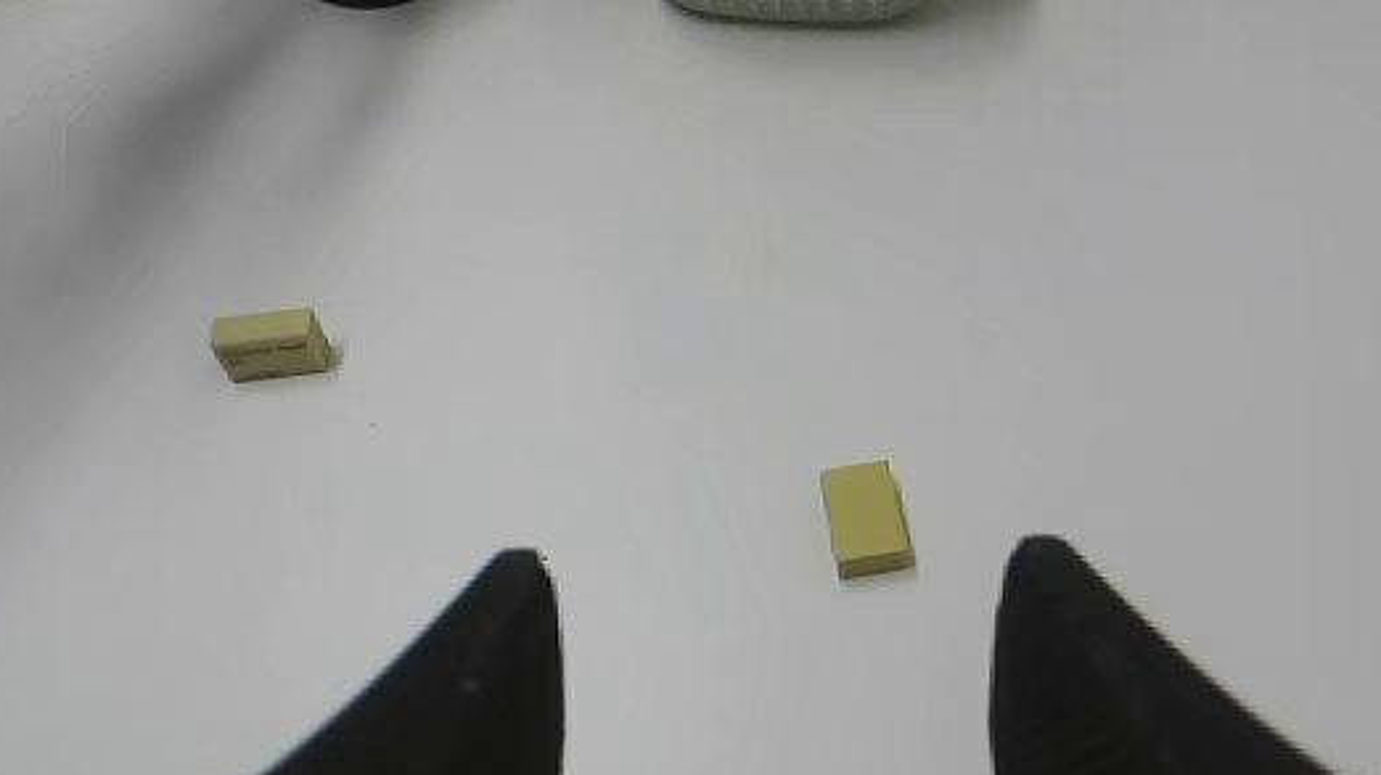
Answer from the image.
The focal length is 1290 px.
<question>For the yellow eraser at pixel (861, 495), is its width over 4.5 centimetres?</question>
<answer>no</answer>
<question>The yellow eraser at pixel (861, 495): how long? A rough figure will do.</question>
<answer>approximately 3 centimetres</answer>
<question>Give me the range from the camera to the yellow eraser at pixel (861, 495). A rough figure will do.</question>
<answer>approximately 38 centimetres</answer>
